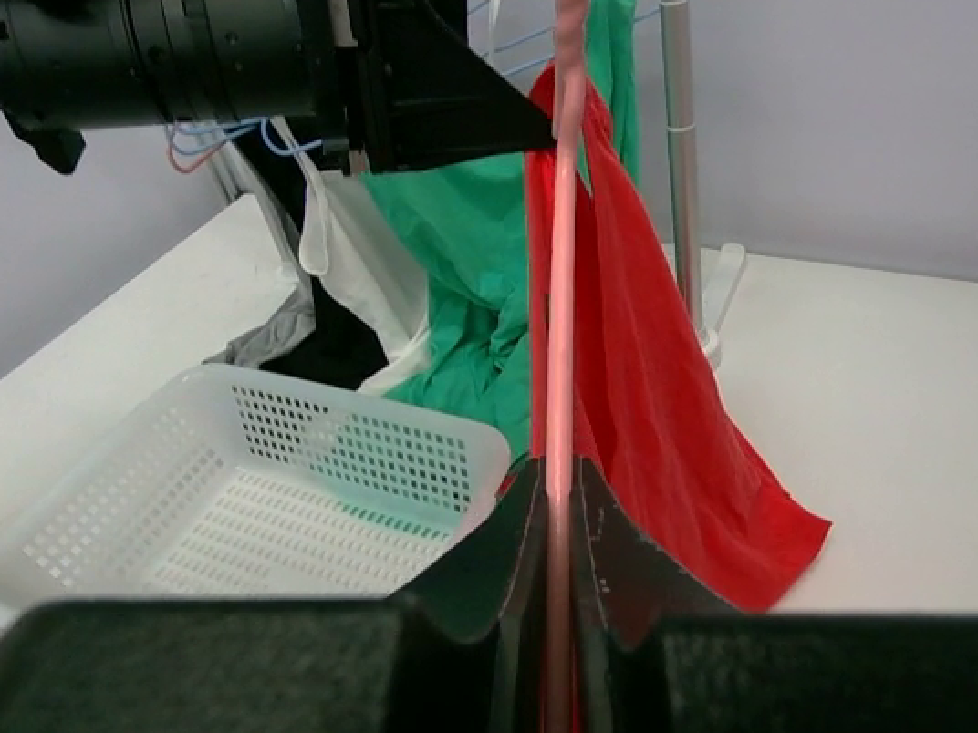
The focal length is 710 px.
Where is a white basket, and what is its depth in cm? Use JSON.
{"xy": [247, 482], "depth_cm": 68.7}
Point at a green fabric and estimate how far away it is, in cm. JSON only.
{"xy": [458, 216], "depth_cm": 64.6}
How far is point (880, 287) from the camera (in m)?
0.816
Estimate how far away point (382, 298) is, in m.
0.683
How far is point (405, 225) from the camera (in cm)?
60.8
